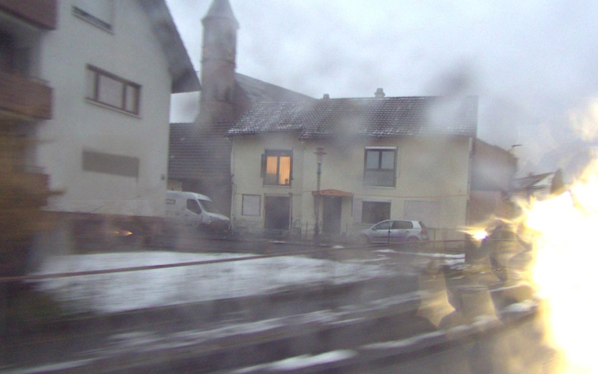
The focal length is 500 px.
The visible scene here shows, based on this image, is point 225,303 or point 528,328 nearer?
point 225,303

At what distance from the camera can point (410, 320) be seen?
7.18 meters

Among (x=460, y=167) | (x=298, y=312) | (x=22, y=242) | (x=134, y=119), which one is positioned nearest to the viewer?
(x=22, y=242)

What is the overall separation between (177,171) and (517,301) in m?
26.2

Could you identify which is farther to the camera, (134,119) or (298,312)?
(134,119)

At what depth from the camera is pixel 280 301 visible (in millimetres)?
7391

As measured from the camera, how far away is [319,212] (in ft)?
95.8

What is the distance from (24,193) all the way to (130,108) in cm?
1510

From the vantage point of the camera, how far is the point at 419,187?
91.7ft

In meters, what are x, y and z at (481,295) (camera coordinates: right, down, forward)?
(3.20, 1.83, 8.69)

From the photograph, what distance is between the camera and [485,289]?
29.2 ft

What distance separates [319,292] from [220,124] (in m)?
29.4

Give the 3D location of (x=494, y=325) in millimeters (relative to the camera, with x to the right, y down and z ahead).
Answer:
(3209, 2175, 8091)

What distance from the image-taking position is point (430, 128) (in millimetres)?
27917

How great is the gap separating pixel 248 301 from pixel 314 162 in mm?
22476

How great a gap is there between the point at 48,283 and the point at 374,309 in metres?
4.45

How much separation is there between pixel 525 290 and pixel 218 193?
77.9ft

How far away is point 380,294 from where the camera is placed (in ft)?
25.9

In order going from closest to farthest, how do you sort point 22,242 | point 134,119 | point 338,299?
point 22,242 → point 338,299 → point 134,119

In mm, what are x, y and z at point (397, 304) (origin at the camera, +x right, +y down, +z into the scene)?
(1445, 1653, 7224)

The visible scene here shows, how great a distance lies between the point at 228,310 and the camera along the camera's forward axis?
689 cm

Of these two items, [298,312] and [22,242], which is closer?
[22,242]

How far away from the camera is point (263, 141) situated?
3157 centimetres
